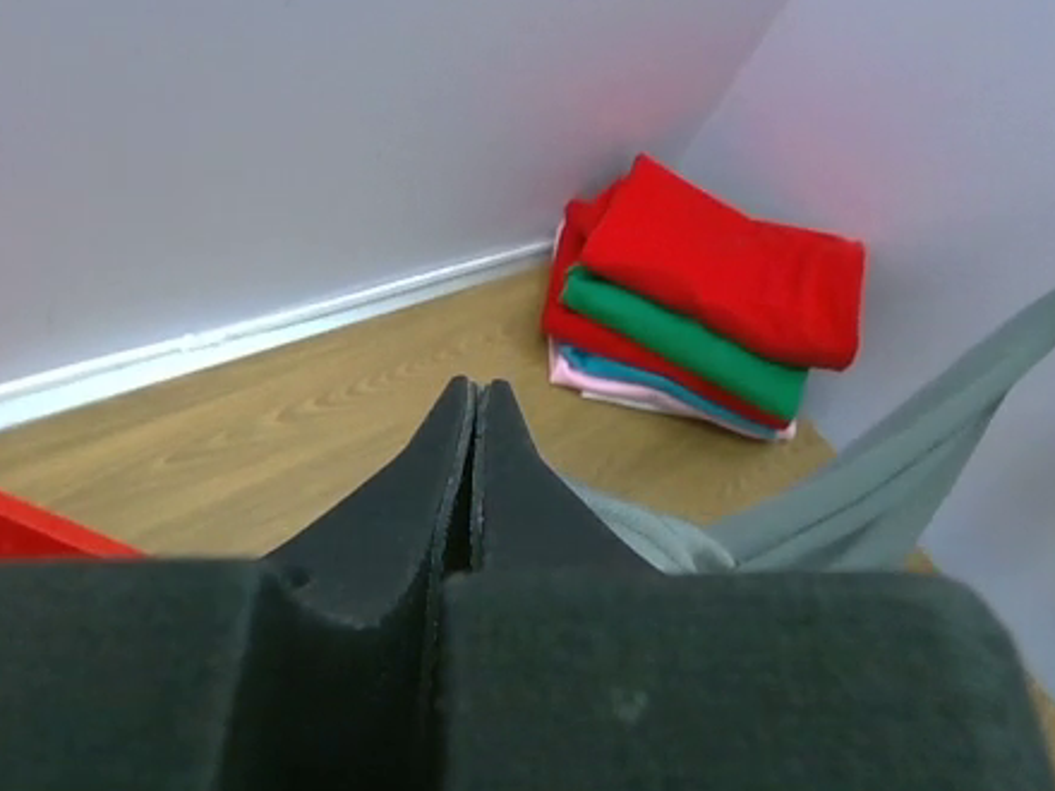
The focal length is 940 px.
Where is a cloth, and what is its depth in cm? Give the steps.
Location: (775, 288)
Endpoints: (603, 216), (857, 318)
Apparent size = √((857 − 603)² + (318 − 216)²) = 274 px
Real size ≈ 24.3 cm
Depth = focal length × real size ÷ apparent size = 940 × 24.3 ÷ 274 = 83.4 cm
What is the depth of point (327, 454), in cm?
74.0
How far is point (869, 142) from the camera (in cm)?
90.0
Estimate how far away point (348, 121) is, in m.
0.688
